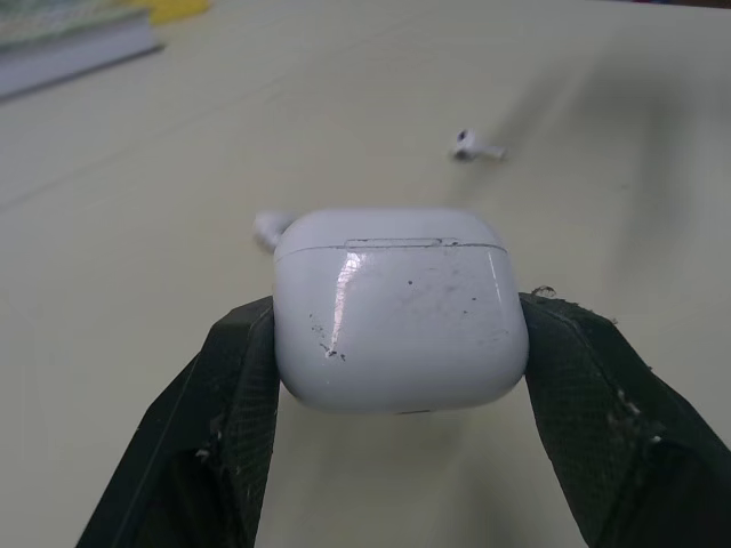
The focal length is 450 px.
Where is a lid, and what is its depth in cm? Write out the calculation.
Position in the image: (348, 228)
Endpoints: (282, 235), (488, 225)
Span in pixels = sqrt((488 - 282)^2 + (235 - 225)^2) = 206 px
True span: about 4.5 cm
Distance = focal length * true span / span in pixels = 450 * 4.5 / 206 = 9.8 cm
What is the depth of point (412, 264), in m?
0.088
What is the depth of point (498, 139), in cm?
26.6
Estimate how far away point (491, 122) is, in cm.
28.2
